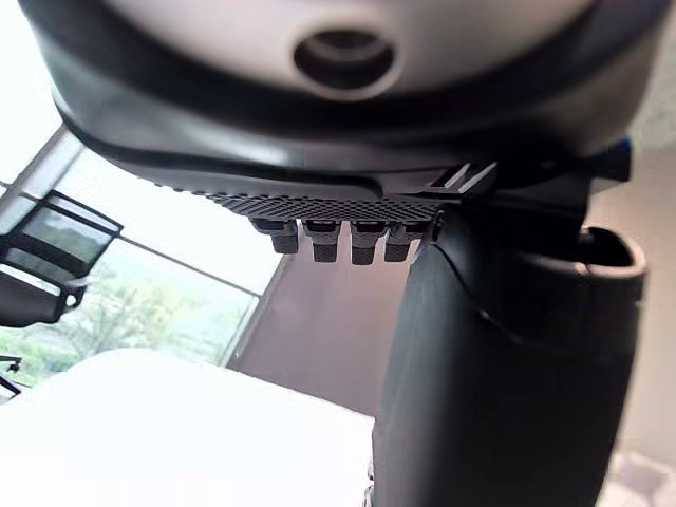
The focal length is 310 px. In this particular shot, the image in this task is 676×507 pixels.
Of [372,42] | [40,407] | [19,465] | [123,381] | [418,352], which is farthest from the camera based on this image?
[123,381]

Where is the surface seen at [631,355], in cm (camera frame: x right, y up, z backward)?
(4.5, -1.3, -5.1)

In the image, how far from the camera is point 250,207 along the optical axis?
8.8 cm

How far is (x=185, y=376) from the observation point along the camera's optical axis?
0.810 m

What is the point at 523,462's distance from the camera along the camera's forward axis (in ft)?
0.166

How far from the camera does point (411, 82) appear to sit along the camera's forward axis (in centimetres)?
4.4

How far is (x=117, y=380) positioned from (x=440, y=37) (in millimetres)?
776

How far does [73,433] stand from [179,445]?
13.5 centimetres

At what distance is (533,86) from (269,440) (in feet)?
2.343

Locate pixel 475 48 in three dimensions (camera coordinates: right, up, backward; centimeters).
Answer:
(1.6, 2.9, -4.1)

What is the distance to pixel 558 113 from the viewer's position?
45 millimetres

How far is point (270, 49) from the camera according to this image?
0.136 ft

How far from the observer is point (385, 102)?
4.5cm

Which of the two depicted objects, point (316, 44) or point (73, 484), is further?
point (73, 484)

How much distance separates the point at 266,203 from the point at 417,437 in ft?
0.210

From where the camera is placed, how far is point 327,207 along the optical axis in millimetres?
82

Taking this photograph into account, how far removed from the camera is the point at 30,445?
33.3 cm

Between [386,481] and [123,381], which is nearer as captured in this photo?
[386,481]

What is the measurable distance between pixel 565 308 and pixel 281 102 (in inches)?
2.10

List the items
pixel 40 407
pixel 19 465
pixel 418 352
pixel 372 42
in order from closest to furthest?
1. pixel 372 42
2. pixel 418 352
3. pixel 19 465
4. pixel 40 407

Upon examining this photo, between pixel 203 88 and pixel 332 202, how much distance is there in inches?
1.39

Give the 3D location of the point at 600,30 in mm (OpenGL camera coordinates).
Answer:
(30, 29, -38)
